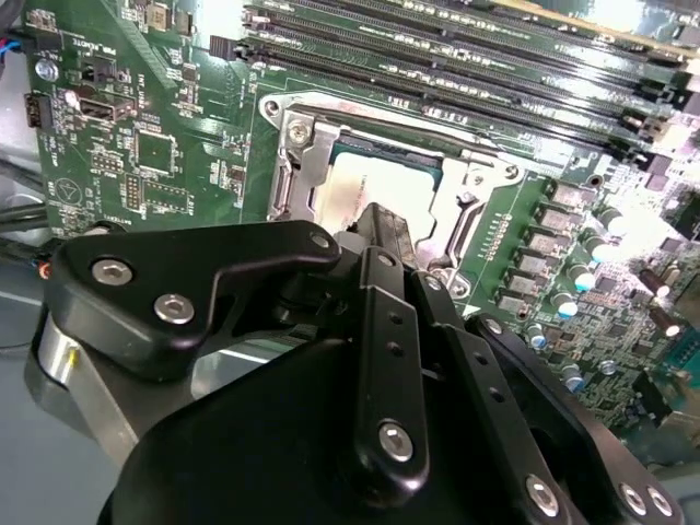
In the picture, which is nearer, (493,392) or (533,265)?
(493,392)

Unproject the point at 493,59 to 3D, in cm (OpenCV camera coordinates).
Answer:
(5.0, -6.8, 14.7)

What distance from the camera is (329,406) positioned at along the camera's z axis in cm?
7.5

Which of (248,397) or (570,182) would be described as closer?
(248,397)

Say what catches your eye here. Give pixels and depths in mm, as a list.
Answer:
- cpu [378,179]: 166 mm
- socket [296,164]: 172 mm

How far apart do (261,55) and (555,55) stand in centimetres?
10.0

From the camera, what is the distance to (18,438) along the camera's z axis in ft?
0.53

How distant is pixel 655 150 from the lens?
143mm

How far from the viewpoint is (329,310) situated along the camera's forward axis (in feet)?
0.38

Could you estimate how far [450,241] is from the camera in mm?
179

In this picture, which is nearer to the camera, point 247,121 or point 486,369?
point 486,369

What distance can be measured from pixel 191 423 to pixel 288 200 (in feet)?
0.41

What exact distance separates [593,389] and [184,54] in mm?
239

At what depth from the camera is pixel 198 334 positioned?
7.2 cm

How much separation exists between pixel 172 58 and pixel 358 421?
15.2 cm

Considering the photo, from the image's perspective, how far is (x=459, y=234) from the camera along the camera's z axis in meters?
0.18

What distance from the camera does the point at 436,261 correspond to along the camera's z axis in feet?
0.61

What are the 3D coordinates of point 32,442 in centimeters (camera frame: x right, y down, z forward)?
(-11.8, 6.8, 15.9)
